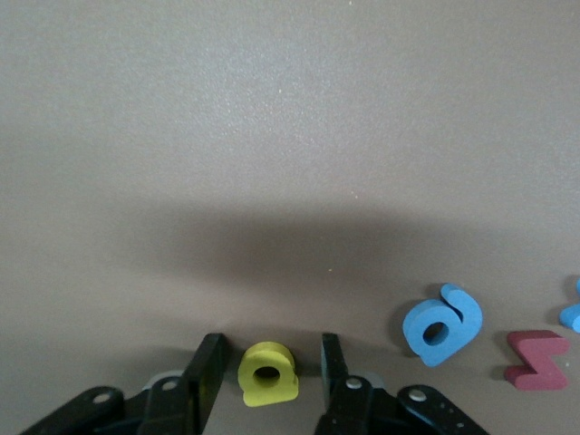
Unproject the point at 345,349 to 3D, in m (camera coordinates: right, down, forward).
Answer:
(0.024, 0.057, 0.157)

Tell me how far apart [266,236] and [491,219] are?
9.6 centimetres

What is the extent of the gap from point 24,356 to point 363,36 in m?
0.20

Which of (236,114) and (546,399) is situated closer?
(236,114)

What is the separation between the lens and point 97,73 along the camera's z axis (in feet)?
0.46

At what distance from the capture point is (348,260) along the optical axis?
151 millimetres

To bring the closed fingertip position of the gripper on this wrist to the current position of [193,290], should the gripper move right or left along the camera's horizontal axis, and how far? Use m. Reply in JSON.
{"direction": "left", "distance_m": 0.033}

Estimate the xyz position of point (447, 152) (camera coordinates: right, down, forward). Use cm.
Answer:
(6.4, -2.8, 14.4)

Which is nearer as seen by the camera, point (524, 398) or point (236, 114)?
point (236, 114)

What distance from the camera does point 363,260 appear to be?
0.15 metres

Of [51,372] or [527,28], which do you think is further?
[51,372]

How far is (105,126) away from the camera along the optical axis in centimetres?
14.2

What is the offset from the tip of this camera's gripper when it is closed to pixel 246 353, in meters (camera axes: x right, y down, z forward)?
(-0.010, -0.004, -0.011)

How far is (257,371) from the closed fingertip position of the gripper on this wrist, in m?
0.01

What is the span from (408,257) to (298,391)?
79 mm

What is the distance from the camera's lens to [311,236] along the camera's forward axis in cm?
14.9

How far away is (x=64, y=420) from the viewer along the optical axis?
3.82 inches

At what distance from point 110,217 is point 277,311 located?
0.08 meters

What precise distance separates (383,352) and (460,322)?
0.04m

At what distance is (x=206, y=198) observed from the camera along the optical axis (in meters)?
0.15

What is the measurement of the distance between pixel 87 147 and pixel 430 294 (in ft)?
0.52

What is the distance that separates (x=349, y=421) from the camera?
0.09 meters

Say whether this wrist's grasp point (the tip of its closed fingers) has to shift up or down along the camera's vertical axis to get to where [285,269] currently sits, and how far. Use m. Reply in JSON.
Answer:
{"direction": "up", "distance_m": 0.042}

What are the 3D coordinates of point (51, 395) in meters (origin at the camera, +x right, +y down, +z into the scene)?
(-0.111, 0.080, 0.160)

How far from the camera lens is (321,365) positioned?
0.517 ft
